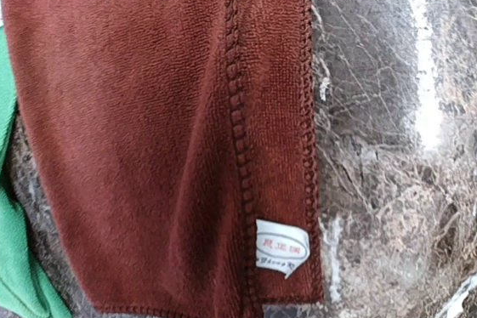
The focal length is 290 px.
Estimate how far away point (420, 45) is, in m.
0.079
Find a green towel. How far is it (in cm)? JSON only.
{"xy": [11, 274], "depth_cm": 16.4}
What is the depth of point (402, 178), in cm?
10.1
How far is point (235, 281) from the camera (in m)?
0.123
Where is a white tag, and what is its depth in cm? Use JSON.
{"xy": [281, 244], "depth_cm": 11.8}
